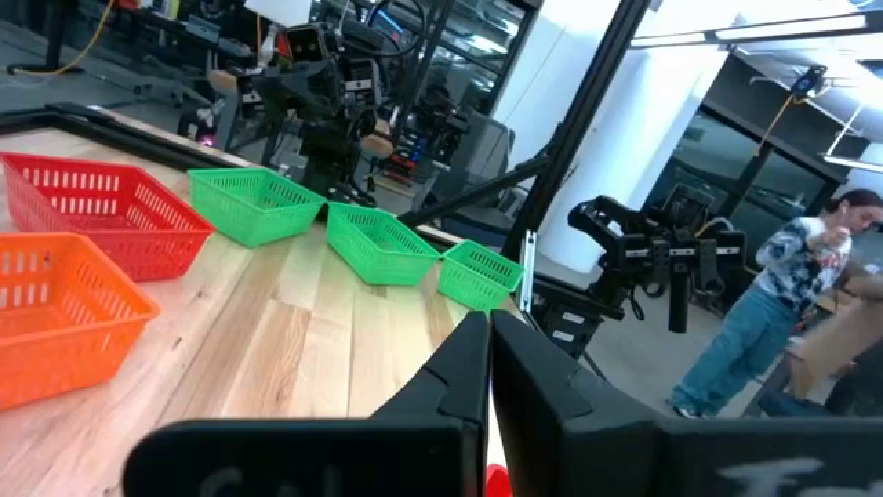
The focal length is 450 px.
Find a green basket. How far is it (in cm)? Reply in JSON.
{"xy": [253, 188], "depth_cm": 64.9}
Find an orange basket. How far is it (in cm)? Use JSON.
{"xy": [77, 311], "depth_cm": 31.3}
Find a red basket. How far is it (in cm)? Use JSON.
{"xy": [97, 199], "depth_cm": 45.6}
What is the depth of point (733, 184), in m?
4.334
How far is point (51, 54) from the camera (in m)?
3.776
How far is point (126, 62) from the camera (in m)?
3.977
